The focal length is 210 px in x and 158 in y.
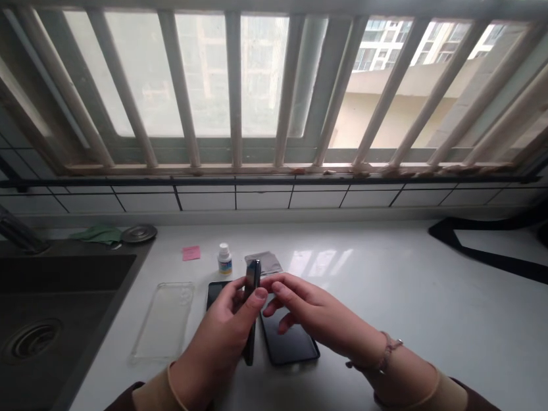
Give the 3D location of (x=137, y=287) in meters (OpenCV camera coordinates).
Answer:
(-0.271, 0.218, 0.390)

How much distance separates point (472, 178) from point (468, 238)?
21.1 centimetres

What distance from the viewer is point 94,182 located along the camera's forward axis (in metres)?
0.457

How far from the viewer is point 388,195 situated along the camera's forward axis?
25.60 inches

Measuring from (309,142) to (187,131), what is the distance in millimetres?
328

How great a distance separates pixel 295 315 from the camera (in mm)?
267

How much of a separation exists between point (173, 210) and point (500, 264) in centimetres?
82.9

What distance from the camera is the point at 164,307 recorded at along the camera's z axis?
365 millimetres

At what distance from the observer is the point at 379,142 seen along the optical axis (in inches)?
74.91

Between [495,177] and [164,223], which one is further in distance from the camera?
[495,177]

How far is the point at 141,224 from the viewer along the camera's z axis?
0.558 m

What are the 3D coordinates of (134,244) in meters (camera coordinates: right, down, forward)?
(-0.359, 0.135, 0.505)

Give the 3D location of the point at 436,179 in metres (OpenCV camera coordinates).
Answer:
(0.424, -0.091, 0.614)

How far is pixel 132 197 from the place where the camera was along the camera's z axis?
0.509 metres

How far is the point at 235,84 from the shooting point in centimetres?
37.7

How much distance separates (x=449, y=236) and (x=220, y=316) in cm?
65.3

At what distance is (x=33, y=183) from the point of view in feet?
1.393

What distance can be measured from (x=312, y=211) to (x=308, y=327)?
418 mm

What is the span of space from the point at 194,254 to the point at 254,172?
0.975ft

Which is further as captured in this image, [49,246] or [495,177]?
[495,177]
